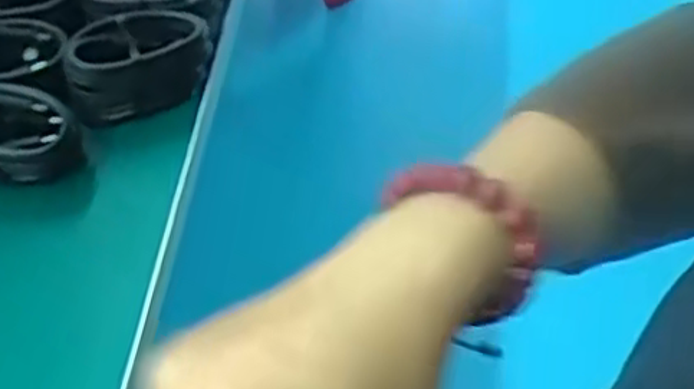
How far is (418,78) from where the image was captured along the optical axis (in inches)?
60.34

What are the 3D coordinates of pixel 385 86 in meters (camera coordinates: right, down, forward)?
(0.066, -0.184, 1.528)

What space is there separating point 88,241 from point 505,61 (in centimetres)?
114.5

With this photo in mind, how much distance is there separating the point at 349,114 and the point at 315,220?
218 millimetres

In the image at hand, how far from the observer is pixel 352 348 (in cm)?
22.7

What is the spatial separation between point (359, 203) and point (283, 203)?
15.1 centimetres

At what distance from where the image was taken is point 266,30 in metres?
1.391

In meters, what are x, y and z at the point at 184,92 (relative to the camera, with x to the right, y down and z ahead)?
(-0.086, -0.054, 0.475)

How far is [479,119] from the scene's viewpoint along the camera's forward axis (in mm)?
1626

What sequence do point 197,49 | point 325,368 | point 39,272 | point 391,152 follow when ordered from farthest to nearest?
point 391,152
point 39,272
point 197,49
point 325,368

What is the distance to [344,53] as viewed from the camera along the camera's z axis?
4.760 feet

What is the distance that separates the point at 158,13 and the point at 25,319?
194 mm

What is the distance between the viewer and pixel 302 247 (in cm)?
163.2

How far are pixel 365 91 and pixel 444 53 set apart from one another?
148 mm

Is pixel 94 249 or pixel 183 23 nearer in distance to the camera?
pixel 183 23

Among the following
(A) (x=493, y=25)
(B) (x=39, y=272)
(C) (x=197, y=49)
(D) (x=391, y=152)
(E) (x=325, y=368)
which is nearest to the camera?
(E) (x=325, y=368)

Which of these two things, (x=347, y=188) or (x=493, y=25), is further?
(x=347, y=188)

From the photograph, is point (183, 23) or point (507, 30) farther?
point (507, 30)

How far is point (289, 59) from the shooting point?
143.2 centimetres

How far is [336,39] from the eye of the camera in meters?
1.426

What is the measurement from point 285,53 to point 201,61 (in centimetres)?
97.0

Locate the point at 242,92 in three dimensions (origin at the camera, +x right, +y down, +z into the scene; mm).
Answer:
(-169, -165, 1447)

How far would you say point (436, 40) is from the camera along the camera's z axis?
1482 millimetres
